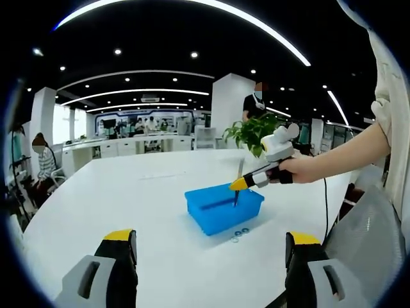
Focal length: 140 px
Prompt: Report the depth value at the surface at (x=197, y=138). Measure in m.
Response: 3.032m

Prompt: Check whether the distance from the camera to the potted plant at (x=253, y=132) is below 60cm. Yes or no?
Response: No

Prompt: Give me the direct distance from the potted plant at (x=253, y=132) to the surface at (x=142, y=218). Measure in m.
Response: 0.680m

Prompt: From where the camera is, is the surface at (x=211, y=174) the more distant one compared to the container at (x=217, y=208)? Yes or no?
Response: Yes

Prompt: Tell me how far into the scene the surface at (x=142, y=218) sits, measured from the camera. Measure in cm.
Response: 28.7cm

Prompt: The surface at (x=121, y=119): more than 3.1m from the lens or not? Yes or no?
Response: Yes

